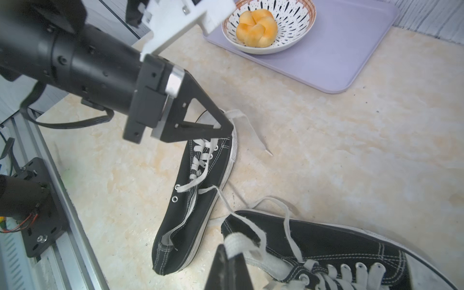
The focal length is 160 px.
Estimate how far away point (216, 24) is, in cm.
13.6
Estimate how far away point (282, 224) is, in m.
0.21
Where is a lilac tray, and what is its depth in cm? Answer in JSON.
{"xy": [324, 61], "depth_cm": 32.4}
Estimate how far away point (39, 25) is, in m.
0.11
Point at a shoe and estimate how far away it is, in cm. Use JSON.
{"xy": [210, 156], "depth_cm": 26.0}
